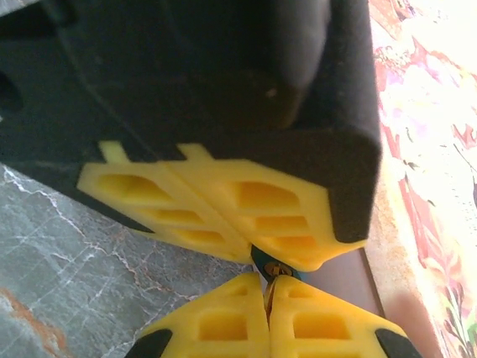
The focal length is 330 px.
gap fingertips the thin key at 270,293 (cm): 1.4
